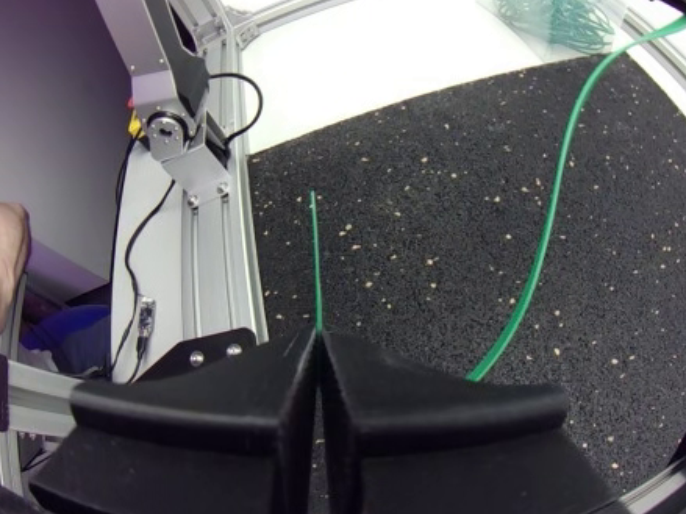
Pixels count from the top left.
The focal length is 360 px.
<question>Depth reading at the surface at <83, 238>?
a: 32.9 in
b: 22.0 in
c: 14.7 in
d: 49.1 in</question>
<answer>d</answer>
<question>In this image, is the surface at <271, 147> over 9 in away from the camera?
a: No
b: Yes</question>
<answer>b</answer>
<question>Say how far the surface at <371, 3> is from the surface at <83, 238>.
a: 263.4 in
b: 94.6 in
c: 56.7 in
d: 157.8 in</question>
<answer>c</answer>
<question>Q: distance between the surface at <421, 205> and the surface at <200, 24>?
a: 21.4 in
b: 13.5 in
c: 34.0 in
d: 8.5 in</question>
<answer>a</answer>
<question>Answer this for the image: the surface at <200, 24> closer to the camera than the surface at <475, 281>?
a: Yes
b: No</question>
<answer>b</answer>
